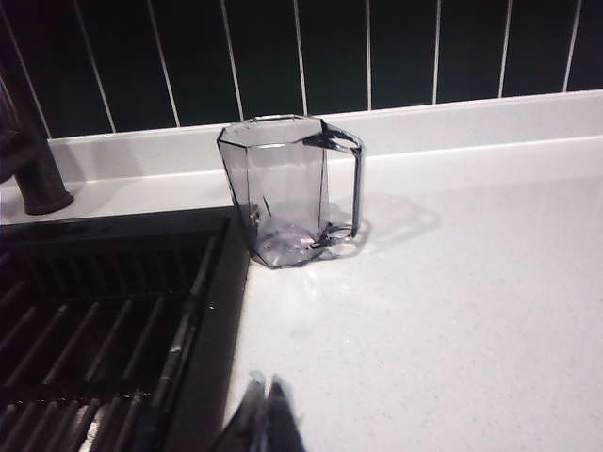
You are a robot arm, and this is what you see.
what's the gap in depth from pixel (448,413) to pixel (209,133)
In mm, please. Roughly is fine. Write numbers in words.
Two hundred ninety-eight millimetres.

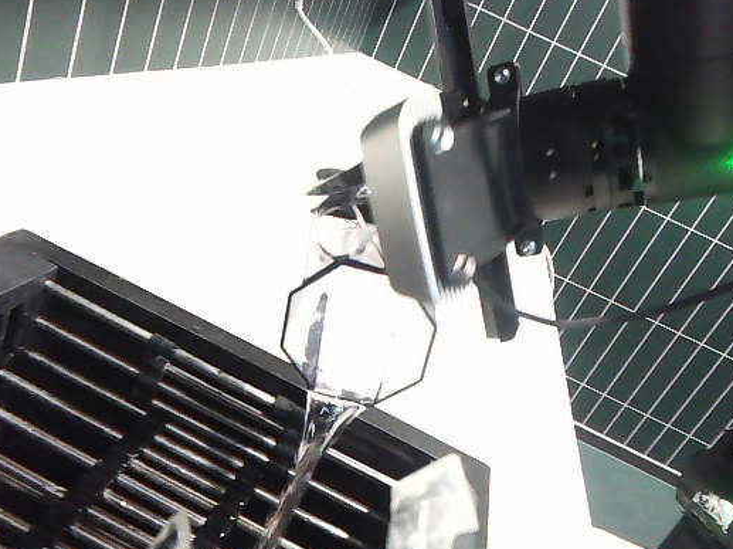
what's the gap in depth from pixel (289,300) to pixel (409,68)
In mm, please. Roughly is fine. Write numbers in words.
One thousand six hundred sixty-nine millimetres.

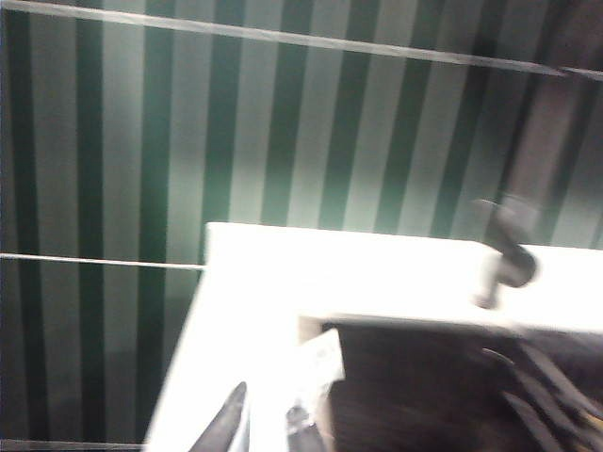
what's the gap in depth from pixel (168,38) to pixel (71,434)
In mm, please. Roughly is fine. Write numbers in words.
One hundred thirty-five millimetres.

